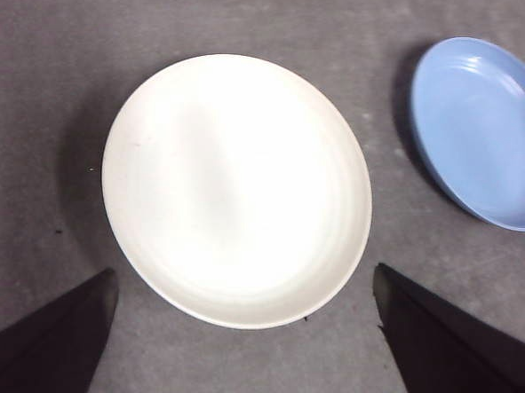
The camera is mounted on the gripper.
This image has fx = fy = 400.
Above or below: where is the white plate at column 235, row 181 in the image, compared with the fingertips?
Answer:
Above.
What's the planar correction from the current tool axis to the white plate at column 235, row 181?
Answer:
Left 0.010 m / down 0.040 m.
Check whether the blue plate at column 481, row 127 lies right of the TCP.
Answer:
Yes.
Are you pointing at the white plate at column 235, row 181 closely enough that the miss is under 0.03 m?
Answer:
No.
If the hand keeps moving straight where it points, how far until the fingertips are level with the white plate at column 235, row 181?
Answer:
0.191 m.
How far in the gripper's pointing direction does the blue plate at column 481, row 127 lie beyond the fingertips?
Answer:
0.301 m.
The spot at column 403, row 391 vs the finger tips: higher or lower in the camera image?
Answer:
Lower.
